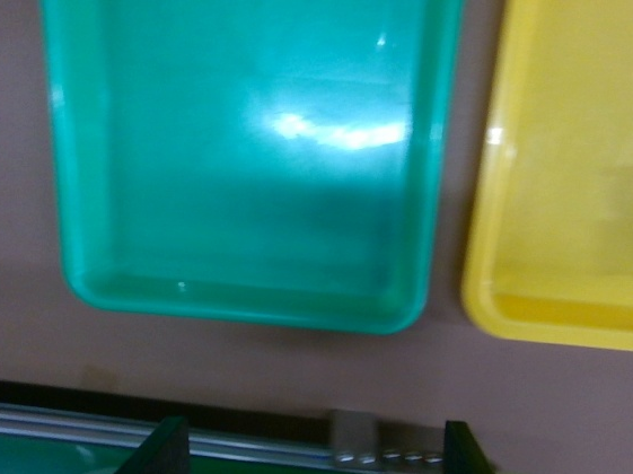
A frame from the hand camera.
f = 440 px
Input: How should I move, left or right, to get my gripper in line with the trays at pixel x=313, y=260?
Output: left
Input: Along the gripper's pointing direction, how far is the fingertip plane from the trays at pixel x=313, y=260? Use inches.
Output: 6.4
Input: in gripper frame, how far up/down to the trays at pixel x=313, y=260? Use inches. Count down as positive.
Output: -2.0
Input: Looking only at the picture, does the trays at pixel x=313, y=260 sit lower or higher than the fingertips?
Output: higher
